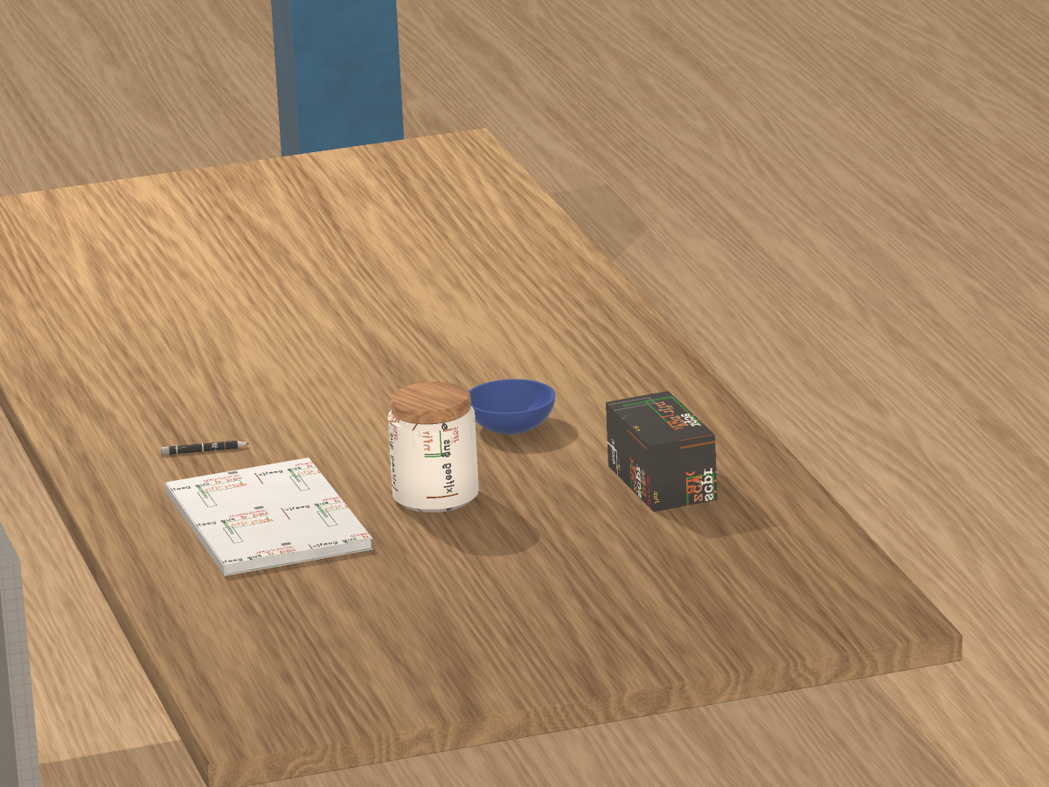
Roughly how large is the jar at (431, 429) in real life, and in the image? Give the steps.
Physical span ~ 13.4 cm
Endpoints: (429, 382), (436, 512)
Span in pixels = sqrt((436 - 429)**2 + (512 - 382)**2) = 130 px
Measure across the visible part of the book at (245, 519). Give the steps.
Physical span ~ 16.0 cm
Endpoints: (191, 529), (344, 503)
Span in pixels = sqrt((344 - 191)**2 + (529 - 503)**2) = 155 px
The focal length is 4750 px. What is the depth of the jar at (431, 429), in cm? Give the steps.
Depth = focal length * physical span / span in pixels = 4750 * 13.4 / 130 = 489.6 cm
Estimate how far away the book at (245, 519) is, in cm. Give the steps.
Depth = focal length * physical span / span in pixels = 4750 * 16.0 / 155 = 490.3 cm
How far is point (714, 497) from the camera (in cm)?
482.6
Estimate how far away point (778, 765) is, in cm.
599.8
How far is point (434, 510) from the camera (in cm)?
482.6
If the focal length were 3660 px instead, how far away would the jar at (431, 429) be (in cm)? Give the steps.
Depth = focal length * physical span / span in pixels = 3660 * 13.4 / 130 = 377.3 cm
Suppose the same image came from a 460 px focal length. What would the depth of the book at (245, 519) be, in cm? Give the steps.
Depth = focal length * physical span / span in pixels = 460 * 16.0 / 155 = 47.5 cm
